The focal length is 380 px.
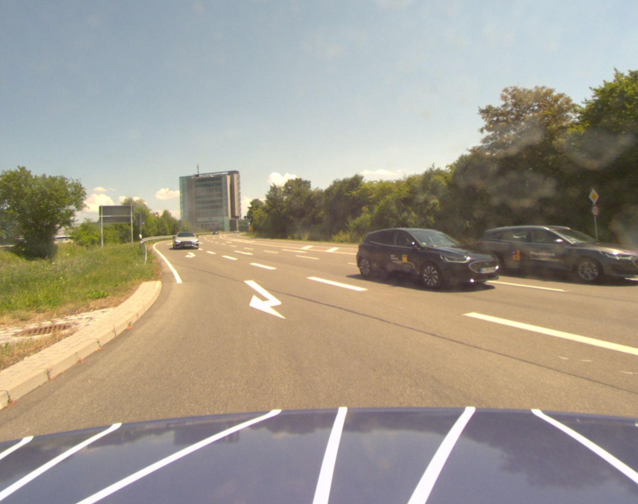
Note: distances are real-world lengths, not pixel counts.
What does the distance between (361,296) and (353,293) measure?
0.37 meters

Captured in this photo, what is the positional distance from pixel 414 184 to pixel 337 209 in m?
14.8

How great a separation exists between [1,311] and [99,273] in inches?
294

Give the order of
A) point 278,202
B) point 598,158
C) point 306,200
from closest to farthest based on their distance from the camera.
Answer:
point 598,158 < point 306,200 < point 278,202

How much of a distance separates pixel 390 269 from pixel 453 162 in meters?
22.1

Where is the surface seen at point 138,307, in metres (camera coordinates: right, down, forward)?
(-3.48, 1.05, 7.75)

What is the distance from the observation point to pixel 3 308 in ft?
26.8

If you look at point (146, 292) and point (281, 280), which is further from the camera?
point (281, 280)

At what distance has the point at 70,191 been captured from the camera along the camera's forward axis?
112 feet

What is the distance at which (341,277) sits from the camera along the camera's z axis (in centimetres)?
1216

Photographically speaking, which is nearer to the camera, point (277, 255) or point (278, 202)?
point (277, 255)

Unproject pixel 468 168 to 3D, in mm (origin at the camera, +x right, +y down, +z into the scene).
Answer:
(11691, -6467, 27879)

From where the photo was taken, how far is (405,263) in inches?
380

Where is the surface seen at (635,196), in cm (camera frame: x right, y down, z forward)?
(1615, -280, 1791)

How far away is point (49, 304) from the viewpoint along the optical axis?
316 inches

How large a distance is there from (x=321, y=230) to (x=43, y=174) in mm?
29662

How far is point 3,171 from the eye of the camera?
104ft

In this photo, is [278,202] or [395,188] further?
[278,202]

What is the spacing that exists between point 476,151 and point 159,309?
74.2 feet

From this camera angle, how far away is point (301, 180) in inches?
2624

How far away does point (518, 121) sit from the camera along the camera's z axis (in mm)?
21859

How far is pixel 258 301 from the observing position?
341 inches

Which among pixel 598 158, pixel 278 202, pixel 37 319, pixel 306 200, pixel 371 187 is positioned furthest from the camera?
pixel 278 202
